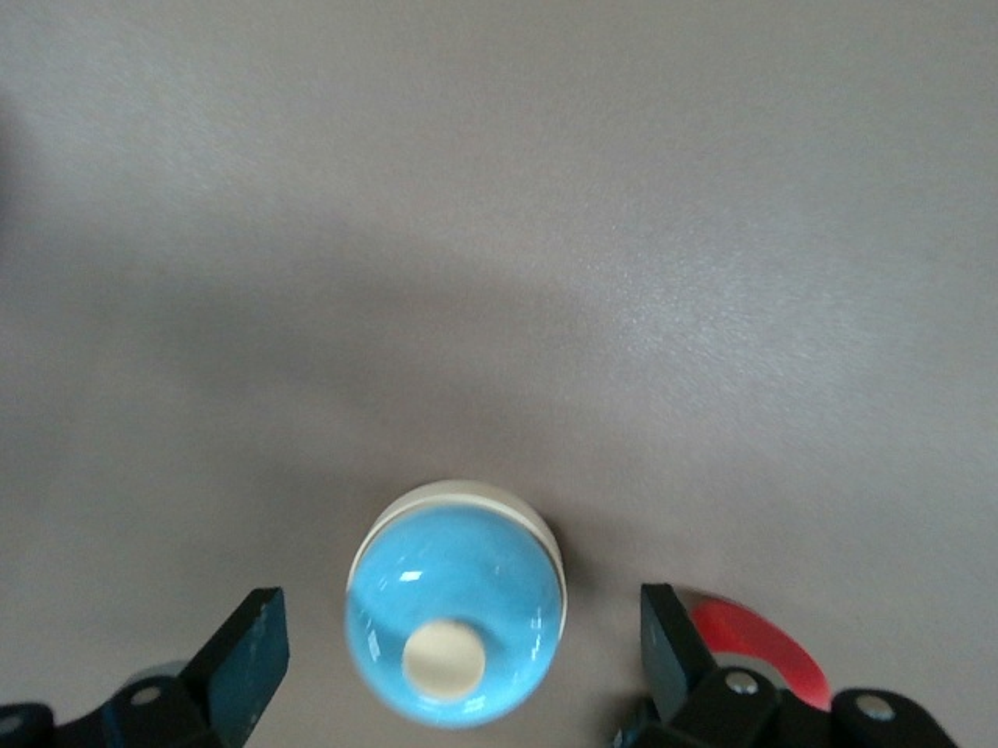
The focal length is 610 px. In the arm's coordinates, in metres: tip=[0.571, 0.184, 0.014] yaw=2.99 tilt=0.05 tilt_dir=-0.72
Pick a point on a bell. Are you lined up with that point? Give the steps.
Bell: pixel (454, 599)
Going straight down, the gripper lands at: (463, 596)
Error right in the picture ≈ -0.001 m
Error up in the picture ≈ 0.008 m
Picture right, in the arm's axes = (cos(yaw), sin(yaw)) = (cos(2.99), sin(2.99)) = (-0.989, 0.151)
Picture up, in the arm's axes = (-sin(yaw), cos(yaw)) = (-0.151, -0.989)
Move = error right × picture right + error up × picture up = -0.001 × (-0.989, 0.151) + 0.008 × (-0.151, -0.989) = (0.000, -0.008) m
New position = tip + move = (0.571, 0.184) + (0.000, -0.008) = (0.571, 0.176) m
Distance to move = √(0.000² + (-0.008)²) = 0.008 m
Lined up (within 0.02 m)? 0.008 < 0.02, so yes
